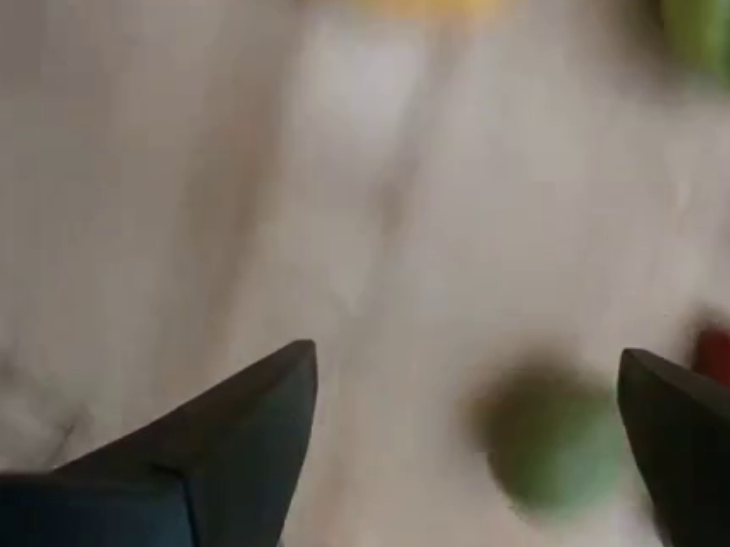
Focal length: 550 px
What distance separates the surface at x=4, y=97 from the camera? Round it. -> ~16 centimeters
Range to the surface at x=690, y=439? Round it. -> ~8 centimeters
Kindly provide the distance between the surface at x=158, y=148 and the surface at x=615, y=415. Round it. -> ~18 centimeters
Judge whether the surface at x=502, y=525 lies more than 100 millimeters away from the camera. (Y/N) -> Y
